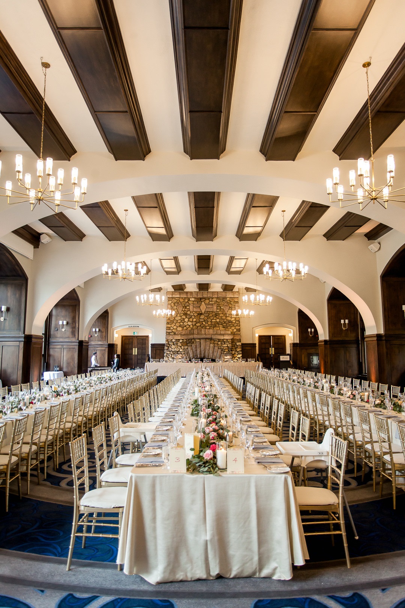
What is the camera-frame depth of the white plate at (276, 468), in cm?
302.1
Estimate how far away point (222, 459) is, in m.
3.053
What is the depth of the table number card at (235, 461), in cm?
298.4
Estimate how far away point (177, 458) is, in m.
2.998
